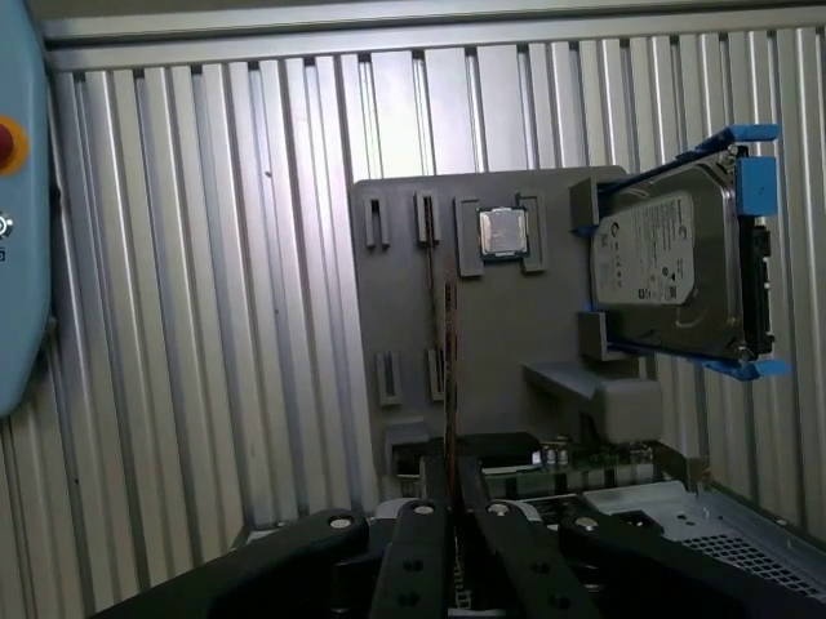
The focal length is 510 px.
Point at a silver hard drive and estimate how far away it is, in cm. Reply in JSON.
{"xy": [671, 265], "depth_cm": 27.8}
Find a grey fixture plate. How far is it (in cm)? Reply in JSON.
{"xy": [402, 311], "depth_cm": 36.9}
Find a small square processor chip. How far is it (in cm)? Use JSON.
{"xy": [503, 232], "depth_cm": 36.0}
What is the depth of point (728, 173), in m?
0.235
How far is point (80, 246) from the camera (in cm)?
35.5
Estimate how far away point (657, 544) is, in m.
0.098
